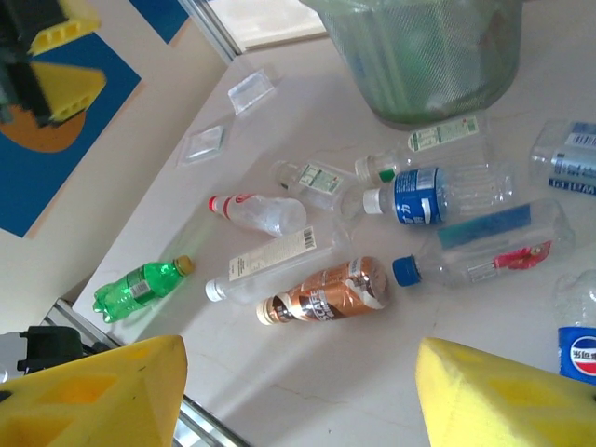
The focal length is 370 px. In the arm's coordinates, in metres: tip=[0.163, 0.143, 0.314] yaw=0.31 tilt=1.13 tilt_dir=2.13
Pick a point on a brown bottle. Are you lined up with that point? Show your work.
Brown bottle: pixel (326, 291)
Spot straight below the gripper: (463, 438)
Offset right in the image ≈ -0.100 m
Offset up in the image ≈ 0.137 m
Image right, in the arm's axes = (cos(yaw), sin(yaw)) = (cos(0.31), sin(0.31)) = (0.952, 0.305)
Image up, in the arm's axes = (-sin(yaw), cos(yaw)) = (-0.305, 0.952)
Move = offset right * image right + offset up * image up = -0.100 * (0.952, 0.305) + 0.137 * (-0.305, 0.952) = (-0.137, 0.100) m
Goal = tip + move = (0.163, 0.143) + (-0.137, 0.100) = (0.026, 0.243) m
Distance to move = sqrt((-0.137)^2 + 0.100^2) = 0.170 m
Lined up (within 0.02 m)? 0.170 >= 0.02, so no
